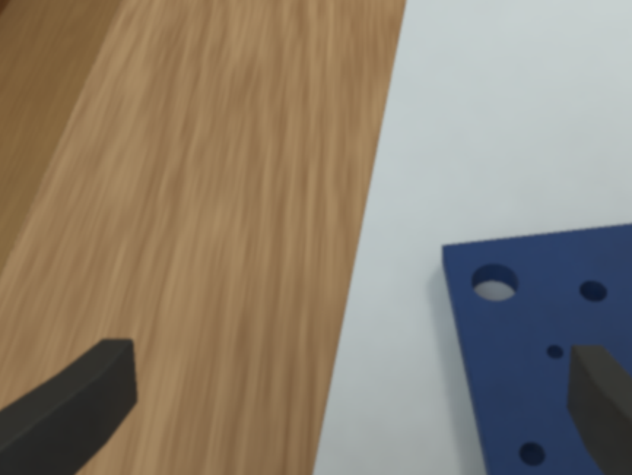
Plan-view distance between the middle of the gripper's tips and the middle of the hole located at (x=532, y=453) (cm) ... 4.2 cm
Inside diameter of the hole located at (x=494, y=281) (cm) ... 1.4 cm
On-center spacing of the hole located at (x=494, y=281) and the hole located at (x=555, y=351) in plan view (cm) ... 2.9 cm
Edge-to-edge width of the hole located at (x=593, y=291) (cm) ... 0.8 cm
